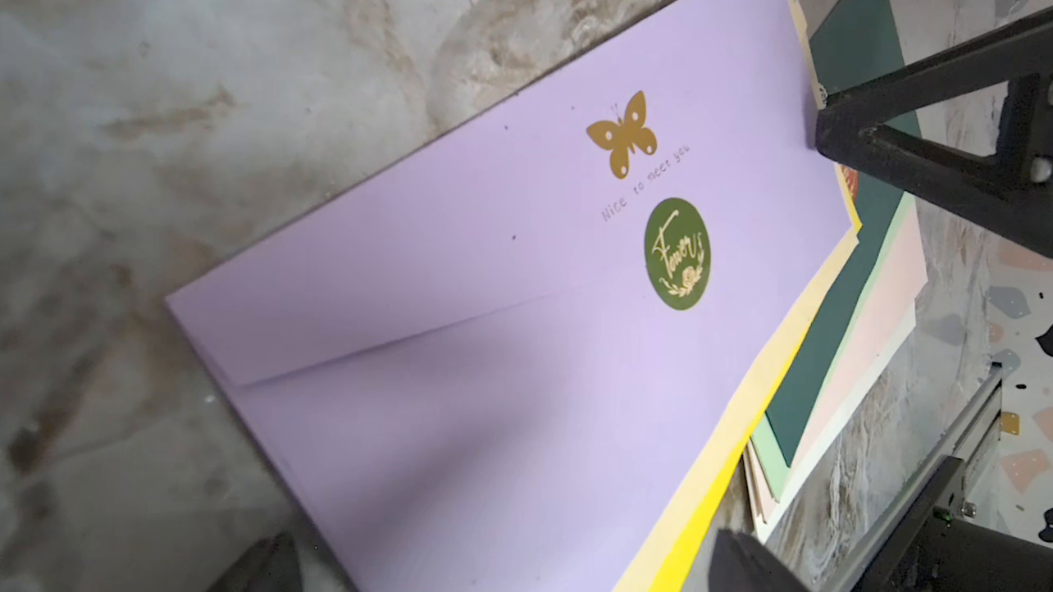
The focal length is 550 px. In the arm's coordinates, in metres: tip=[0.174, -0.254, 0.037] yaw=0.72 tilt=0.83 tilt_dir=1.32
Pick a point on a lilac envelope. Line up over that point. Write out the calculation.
Lilac envelope: pixel (468, 380)
Going straight down, the gripper lands at: (423, 510)
Gap right in the picture ≈ 0.012 m
Gap up in the picture ≈ 0.023 m
Picture right, in the arm's axes = (cos(yaw), sin(yaw)) = (cos(0.72), sin(0.72)) = (0.752, 0.659)
Picture up, in the arm's axes = (-sin(yaw), cos(yaw)) = (-0.659, 0.752)
Move = gap right × picture right + gap up × picture up = 0.012 × (0.752, 0.659) + 0.023 × (-0.659, 0.752) = (-0.006, 0.025) m
New position = tip + move = (0.174, -0.254) + (-0.006, 0.025) = (0.168, -0.229) m
Distance to move = √((-0.006)² + 0.025²) = 0.026 m
Lined up to begin with (within 0.02 m)? 0.026 ≥ 0.02, so no
